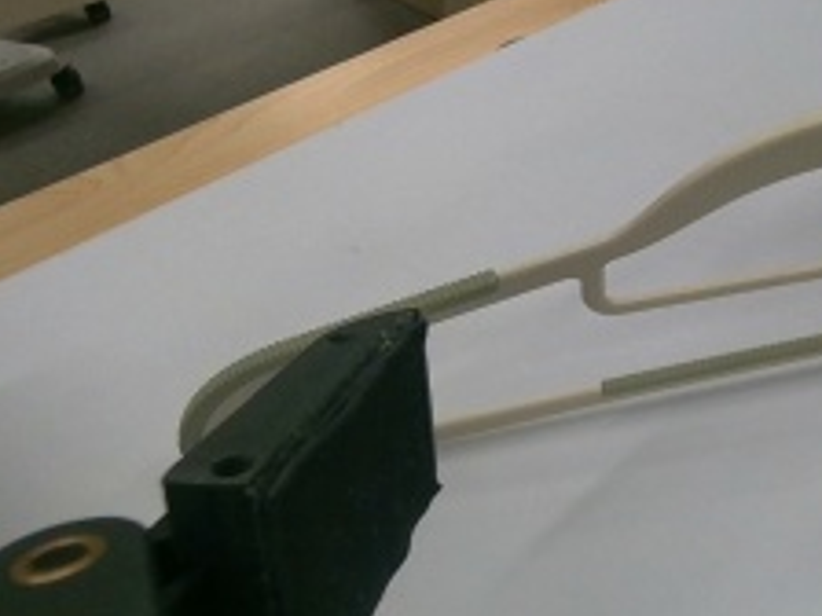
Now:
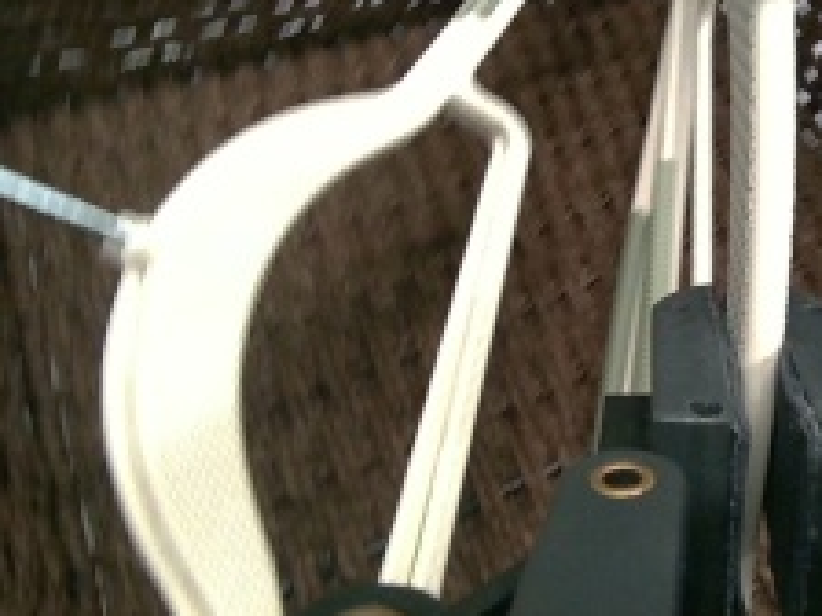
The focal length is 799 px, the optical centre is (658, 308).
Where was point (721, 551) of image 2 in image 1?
on the gripper
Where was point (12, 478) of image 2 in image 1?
out of view
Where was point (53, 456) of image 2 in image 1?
out of view
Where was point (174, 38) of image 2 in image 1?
out of view
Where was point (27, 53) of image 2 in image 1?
out of view
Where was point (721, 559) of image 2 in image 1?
on the gripper
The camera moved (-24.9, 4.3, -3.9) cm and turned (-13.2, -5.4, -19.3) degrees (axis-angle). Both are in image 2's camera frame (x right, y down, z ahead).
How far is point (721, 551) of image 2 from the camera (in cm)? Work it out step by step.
Match in image 1: it moves with the camera, so can't triangulate
Depth ≈ 8.1 cm
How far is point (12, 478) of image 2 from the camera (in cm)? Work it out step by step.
Match in image 1: out of view, so can't triangulate
Depth ≈ 18.5 cm
